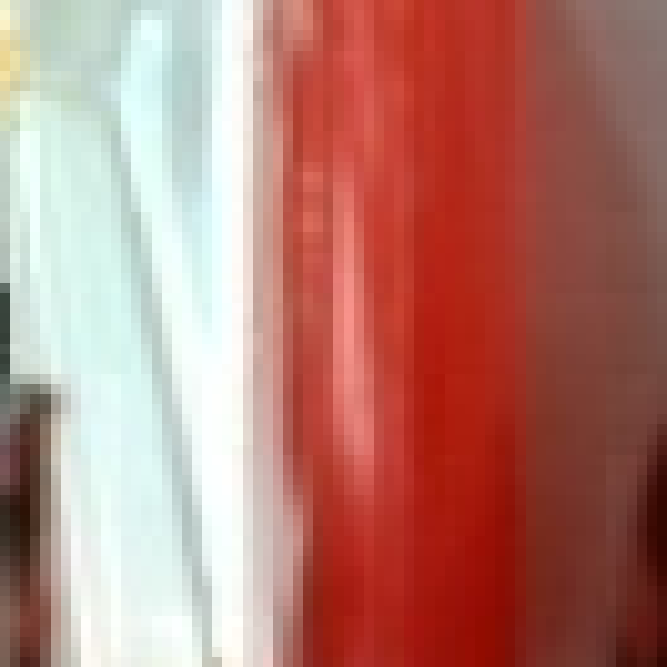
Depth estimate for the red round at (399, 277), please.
roughly 1.9 inches
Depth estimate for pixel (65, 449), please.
roughly 5.5 inches
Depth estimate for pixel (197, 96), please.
roughly 6.4 inches
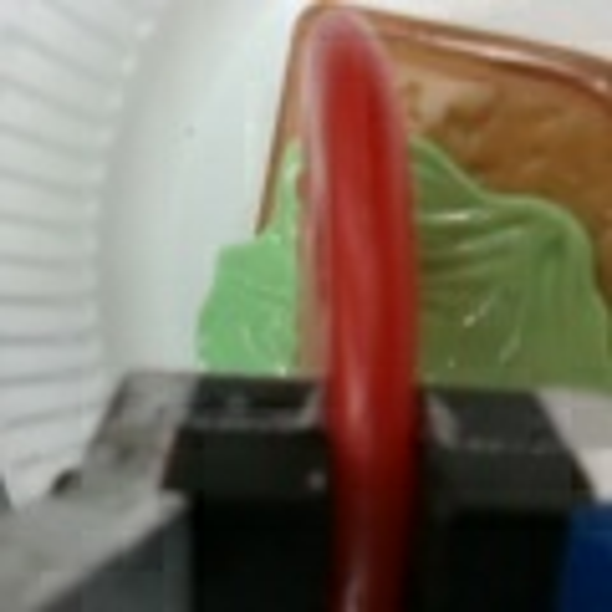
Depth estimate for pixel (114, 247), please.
roughly 6.3 inches
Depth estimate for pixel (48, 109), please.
roughly 6.0 inches
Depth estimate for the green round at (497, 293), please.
roughly 4.1 inches
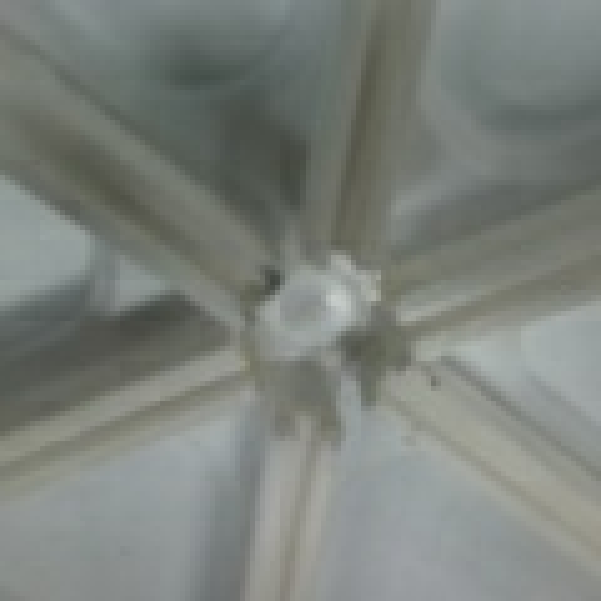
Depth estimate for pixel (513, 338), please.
roughly 3.9 inches
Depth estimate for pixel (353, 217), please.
roughly 3.1 inches
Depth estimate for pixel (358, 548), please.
roughly 4.7 inches
